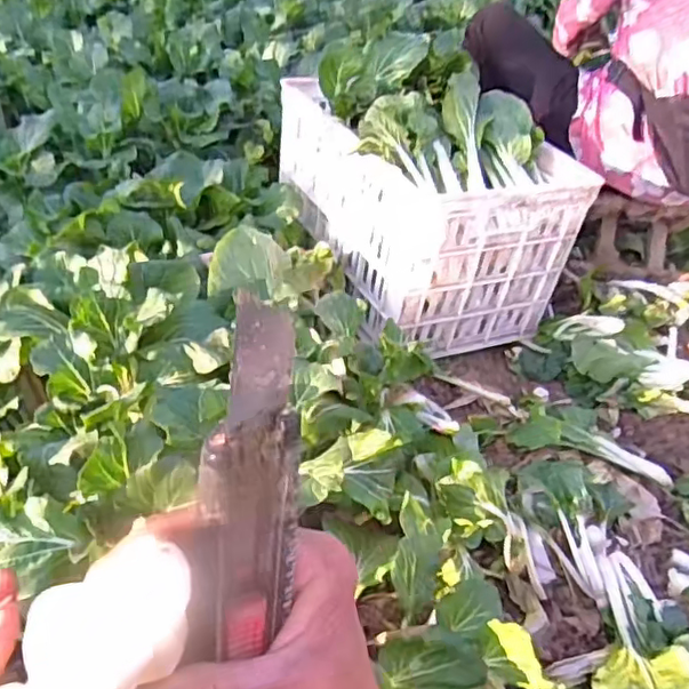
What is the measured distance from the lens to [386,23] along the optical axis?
2.105 metres

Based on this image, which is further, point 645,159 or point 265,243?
point 645,159

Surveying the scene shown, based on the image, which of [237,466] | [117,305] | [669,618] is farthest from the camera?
[117,305]

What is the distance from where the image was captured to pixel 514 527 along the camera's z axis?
2.686ft

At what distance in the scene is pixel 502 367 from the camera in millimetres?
1212

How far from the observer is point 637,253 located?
1.400 m

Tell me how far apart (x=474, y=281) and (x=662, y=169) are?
387mm

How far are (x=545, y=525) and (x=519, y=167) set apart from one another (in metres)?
0.565

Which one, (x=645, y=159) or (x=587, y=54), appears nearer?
(x=645, y=159)

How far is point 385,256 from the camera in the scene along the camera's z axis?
3.541 ft

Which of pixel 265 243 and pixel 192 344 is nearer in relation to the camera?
pixel 192 344

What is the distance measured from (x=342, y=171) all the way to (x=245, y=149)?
0.490m

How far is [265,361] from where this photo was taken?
0.175 metres

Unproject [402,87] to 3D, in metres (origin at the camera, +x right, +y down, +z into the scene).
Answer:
(0.097, -0.432, 1.194)

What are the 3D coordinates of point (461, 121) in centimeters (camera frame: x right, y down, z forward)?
(18.1, -34.5, 110.0)

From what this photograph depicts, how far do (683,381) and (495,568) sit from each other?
0.507 meters

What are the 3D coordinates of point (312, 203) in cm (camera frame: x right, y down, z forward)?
(-6.0, -25.4, 126.7)

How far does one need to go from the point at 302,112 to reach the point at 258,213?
0.652 ft

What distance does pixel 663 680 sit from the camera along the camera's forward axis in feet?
2.266

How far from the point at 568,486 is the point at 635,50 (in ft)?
2.584

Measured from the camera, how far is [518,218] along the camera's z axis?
1.072 metres

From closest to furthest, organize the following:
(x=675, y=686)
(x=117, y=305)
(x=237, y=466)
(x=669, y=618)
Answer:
(x=237, y=466)
(x=675, y=686)
(x=669, y=618)
(x=117, y=305)

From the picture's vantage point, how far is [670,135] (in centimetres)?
114.6
